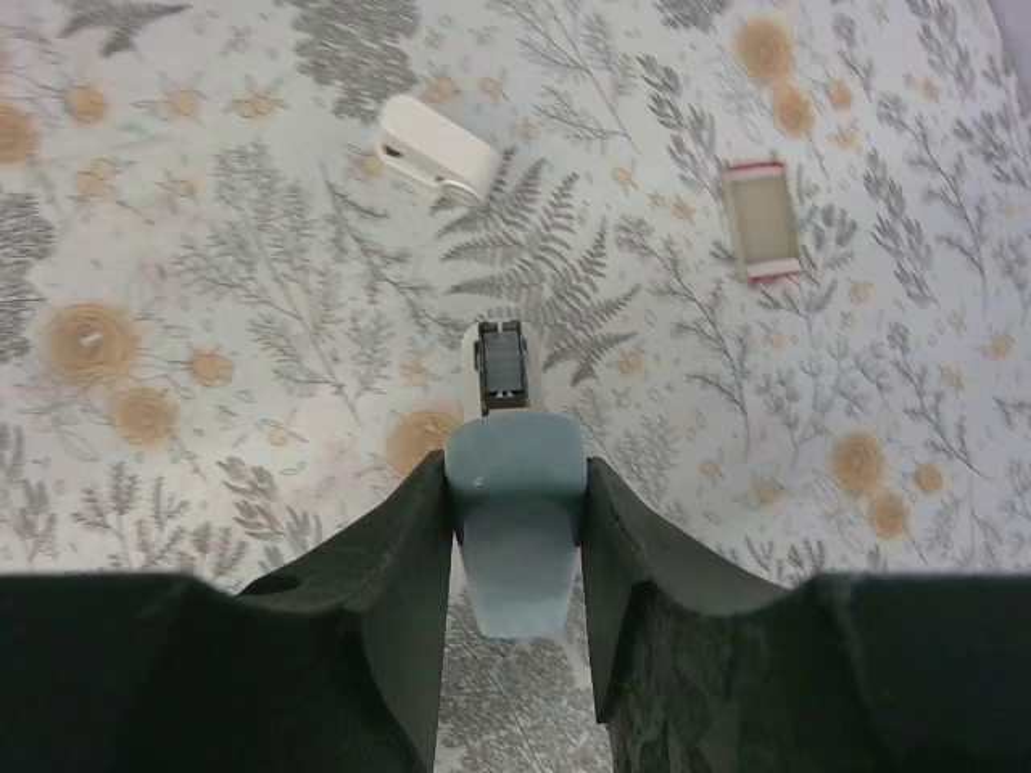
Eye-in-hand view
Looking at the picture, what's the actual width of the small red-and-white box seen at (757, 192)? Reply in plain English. From the image, the width of the small red-and-white box seen at (757, 192) is estimated at 3.9 centimetres.
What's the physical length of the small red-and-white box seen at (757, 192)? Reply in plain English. At full length, the small red-and-white box seen at (757, 192) measures close to 7.0 centimetres.
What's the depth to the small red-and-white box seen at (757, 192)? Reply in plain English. The small red-and-white box seen at (757, 192) has a depth from the camera of 37.3 centimetres.
